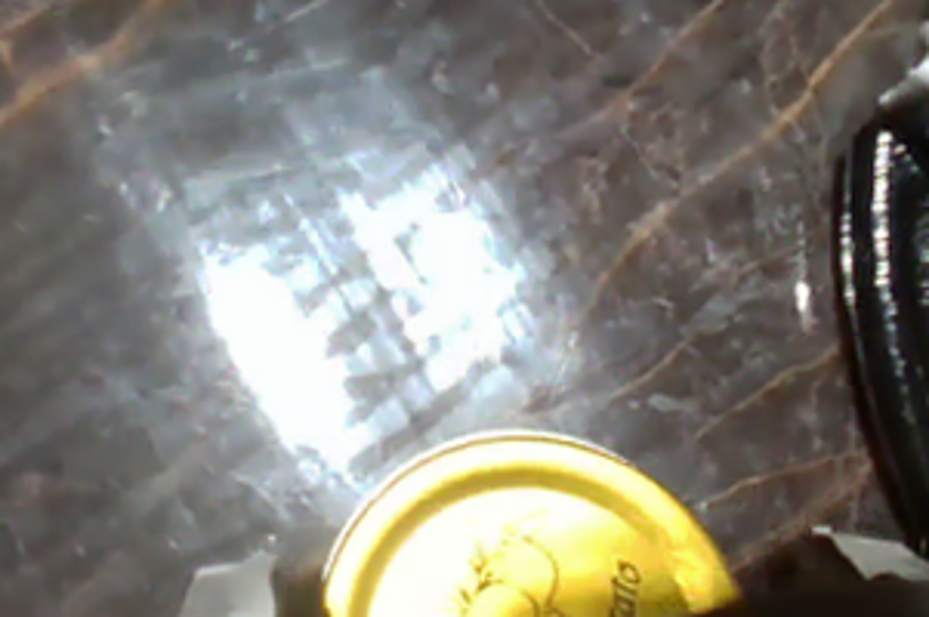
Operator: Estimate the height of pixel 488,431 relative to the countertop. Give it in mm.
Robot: Approximately 0 mm.
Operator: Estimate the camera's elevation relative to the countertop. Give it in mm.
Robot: Approximately 249 mm.
